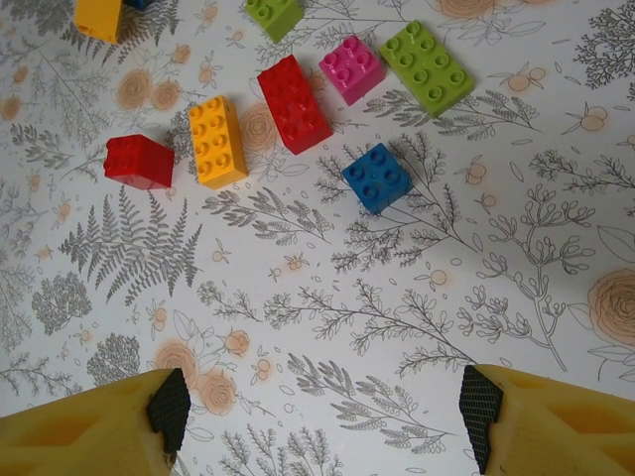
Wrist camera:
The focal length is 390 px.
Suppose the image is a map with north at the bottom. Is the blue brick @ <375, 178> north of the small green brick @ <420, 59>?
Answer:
Yes
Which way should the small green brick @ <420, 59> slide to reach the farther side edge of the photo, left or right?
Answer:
Left
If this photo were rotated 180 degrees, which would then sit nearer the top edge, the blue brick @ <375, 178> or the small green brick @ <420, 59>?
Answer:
The blue brick
